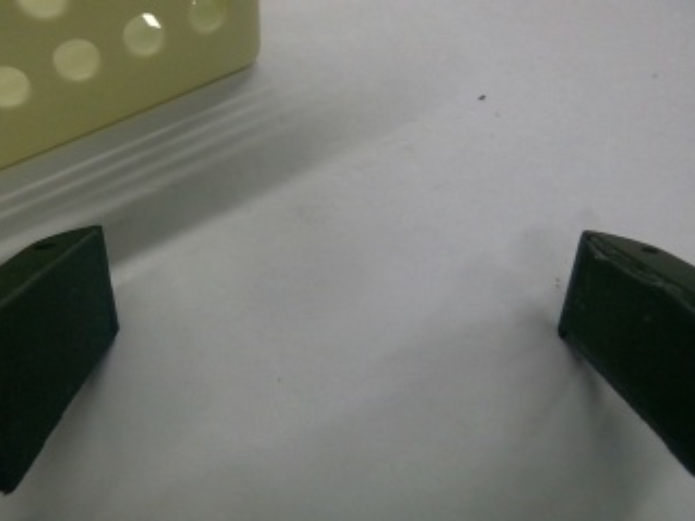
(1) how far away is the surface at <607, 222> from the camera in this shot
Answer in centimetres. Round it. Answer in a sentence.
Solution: The camera sees the surface at <607, 222> at a depth of 11 centimetres.
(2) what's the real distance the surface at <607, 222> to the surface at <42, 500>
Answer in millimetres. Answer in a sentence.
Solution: The segment joining the surface at <607, 222> and the surface at <42, 500> has a length of 126 millimetres.
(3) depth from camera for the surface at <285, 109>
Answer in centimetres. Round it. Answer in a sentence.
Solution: The depth of the surface at <285, 109> is 12 centimetres.
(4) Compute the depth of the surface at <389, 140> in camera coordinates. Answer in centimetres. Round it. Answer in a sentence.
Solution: The estimated depth of the surface at <389, 140> from the camera is 12 centimetres.
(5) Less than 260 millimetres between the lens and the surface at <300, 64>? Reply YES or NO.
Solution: YES
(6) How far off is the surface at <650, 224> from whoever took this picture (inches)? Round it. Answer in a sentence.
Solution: The estimated depth of the surface at <650, 224> from the camera is 5 inches.
